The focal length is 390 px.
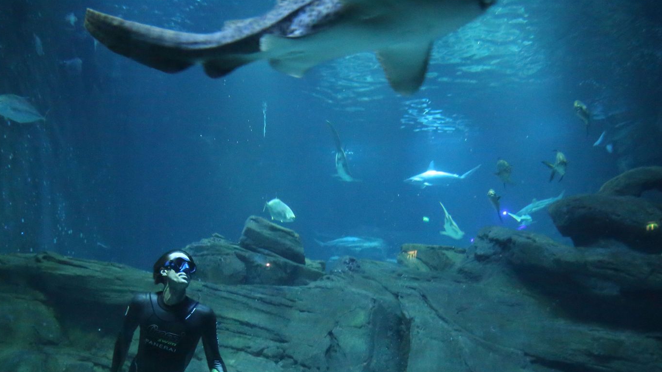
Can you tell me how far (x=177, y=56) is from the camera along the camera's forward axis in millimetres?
2135

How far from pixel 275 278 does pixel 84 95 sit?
15.0m

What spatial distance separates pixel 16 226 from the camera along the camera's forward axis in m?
12.0

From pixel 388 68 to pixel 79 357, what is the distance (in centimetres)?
601

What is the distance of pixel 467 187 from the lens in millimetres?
78070

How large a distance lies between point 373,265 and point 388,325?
2526 millimetres

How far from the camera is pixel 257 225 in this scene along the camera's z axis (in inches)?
369

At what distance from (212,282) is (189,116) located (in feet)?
69.3

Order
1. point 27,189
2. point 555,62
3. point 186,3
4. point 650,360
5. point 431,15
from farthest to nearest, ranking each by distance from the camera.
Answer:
1. point 555,62
2. point 186,3
3. point 27,189
4. point 650,360
5. point 431,15

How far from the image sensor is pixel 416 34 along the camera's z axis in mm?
3059

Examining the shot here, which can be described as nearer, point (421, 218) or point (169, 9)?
point (169, 9)

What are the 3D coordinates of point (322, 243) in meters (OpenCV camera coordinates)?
(-0.90, 4.74, 32.14)

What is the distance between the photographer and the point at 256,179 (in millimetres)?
35813

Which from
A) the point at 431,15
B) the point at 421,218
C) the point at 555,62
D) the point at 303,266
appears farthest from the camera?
the point at 421,218

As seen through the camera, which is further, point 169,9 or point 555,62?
point 555,62

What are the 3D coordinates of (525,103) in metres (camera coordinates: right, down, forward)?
(13.18, -5.64, 29.11)

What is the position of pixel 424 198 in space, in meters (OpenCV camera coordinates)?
(15.88, 2.24, 71.18)

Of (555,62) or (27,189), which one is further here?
(555,62)

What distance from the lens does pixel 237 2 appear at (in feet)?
53.1

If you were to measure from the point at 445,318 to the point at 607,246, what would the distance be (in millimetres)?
3675

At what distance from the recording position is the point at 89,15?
1978 millimetres

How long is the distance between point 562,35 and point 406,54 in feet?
60.6

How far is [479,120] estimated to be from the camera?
111 ft
